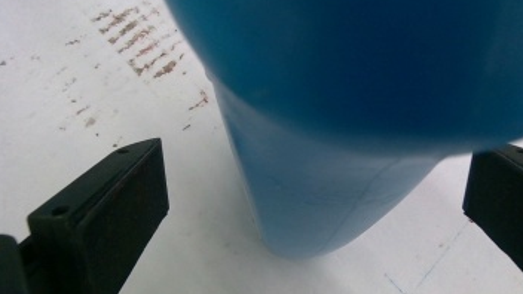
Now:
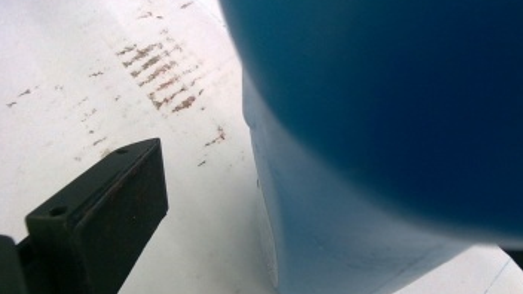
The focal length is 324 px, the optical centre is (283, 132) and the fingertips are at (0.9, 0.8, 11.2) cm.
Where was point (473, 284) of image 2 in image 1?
[446, 227]
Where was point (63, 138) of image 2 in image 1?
[45, 109]
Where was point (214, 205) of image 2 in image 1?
[201, 167]
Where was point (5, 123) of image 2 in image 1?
out of view
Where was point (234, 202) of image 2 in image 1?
[220, 163]
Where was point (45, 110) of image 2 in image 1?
[23, 81]
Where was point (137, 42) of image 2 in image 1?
[112, 7]
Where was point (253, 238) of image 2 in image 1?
[239, 195]
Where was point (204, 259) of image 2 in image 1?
[194, 217]
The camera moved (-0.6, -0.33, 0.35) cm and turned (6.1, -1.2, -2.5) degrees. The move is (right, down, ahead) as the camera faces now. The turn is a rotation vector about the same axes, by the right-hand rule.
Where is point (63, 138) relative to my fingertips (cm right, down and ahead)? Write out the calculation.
Match in image 1: (45, 109)
Lens distortion: small
Without the rotation = (45, 109) rotated by (-6.1, 1.2, 2.5) degrees = (57, 134)
Parallax in x = 57 − 63 = -6 px, too small to triangulate
Estimated depth ≈ 19.2 cm
Right of the camera ≈ -13.2 cm
Down from the camera ≈ 0.4 cm
Offset = (right, down, depth) − fingertips = (-13.2, 0.4, 19.2) − (0.9, 0.8, 11.2) = (-14.1, -0.4, 8.0) cm
Is that point where the fingertips would close? no
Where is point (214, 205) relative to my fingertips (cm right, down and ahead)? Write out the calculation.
Match in image 1: (201, 167)
Lens distortion: small
Without the rotation = (201, 167) rotated by (-6.1, 1.2, 2.5) degrees = (205, 199)
Parallax in x = 205 − 214 = -9 px, too small to triangulate
Estimated depth ≈ 17.6 cm
Right of the camera = (x − centre x) × depth / focal length = (214 − 283) × 17.6 / 324 = -3.7 cm
Down from the camera = (y − centre y) × depth / focal length = (205 − 132) × 17.6 / 324 = 4.0 cm
Offset = (right, down, depth) − fingertips = (-3.7, 4.0, 17.6) − (0.9, 0.8, 11.2) = (-4.6, 3.2, 6.4) cm
Is that point where the fingertips would close? no
